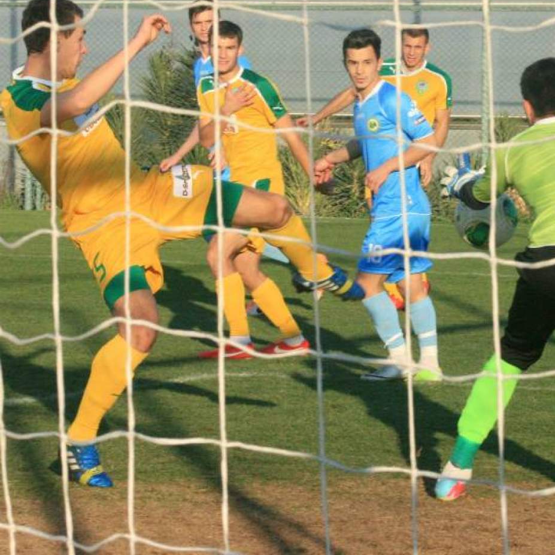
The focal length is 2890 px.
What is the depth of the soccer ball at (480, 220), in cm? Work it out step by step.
Edge pixels: (454, 220), (518, 220)
Physical span ≈ 24.5 cm
Span in pixels = 518 − 454 = 64 px
Distance = focal length × physical span ÷ span in pixels = 2890 × 24.5 ÷ 64 = 1106.3 cm
